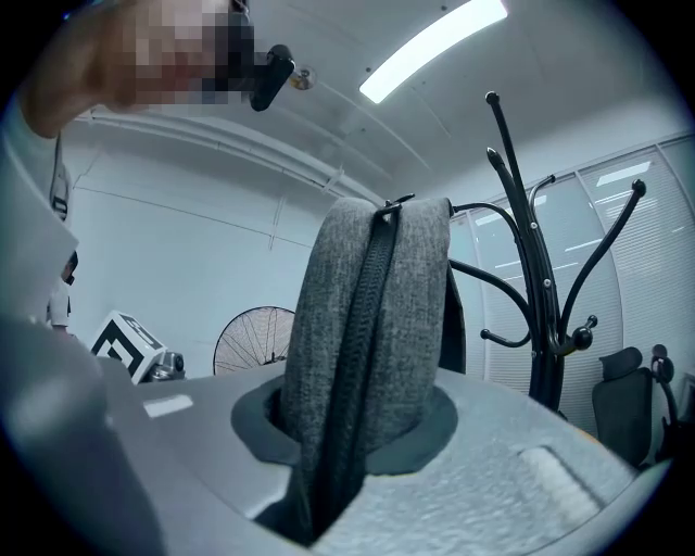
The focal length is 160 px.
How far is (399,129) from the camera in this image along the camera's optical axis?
1480 millimetres

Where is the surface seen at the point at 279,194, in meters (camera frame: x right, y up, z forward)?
(-0.742, 0.847, 1.615)

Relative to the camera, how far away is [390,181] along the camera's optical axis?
2.099 m

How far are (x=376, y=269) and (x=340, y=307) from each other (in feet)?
0.073

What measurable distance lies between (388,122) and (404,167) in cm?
64.4

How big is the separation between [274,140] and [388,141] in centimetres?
141.5

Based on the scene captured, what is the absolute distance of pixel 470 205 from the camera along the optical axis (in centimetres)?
31.8

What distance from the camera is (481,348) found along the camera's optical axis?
98.7 centimetres

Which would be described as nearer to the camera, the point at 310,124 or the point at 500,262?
the point at 500,262

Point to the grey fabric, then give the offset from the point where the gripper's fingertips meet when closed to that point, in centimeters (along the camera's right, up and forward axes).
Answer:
[370, 316], offset (1.6, 3.5, -4.0)

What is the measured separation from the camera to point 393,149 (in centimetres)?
180.5

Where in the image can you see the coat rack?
(532,272)

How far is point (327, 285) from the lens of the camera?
0.066 metres

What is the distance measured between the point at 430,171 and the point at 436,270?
2092mm

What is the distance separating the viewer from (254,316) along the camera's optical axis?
2.623 feet

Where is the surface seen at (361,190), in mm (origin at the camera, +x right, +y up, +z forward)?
(137, 866, 1622)

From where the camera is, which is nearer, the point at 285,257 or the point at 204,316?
the point at 204,316

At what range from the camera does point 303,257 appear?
1678mm

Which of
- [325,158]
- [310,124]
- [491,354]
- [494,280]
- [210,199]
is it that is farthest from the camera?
[325,158]
